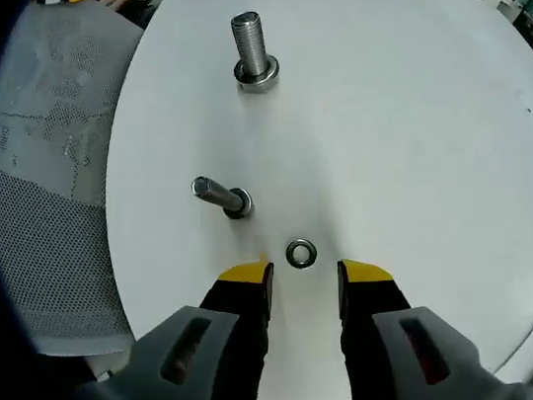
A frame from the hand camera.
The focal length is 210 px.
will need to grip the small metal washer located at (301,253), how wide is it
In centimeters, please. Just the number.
2.0

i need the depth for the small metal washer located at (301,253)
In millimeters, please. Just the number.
128

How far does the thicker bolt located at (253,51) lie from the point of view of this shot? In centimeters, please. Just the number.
12.5

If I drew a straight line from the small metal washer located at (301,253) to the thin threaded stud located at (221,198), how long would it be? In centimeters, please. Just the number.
6.6

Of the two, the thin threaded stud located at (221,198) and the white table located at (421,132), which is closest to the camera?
thin threaded stud

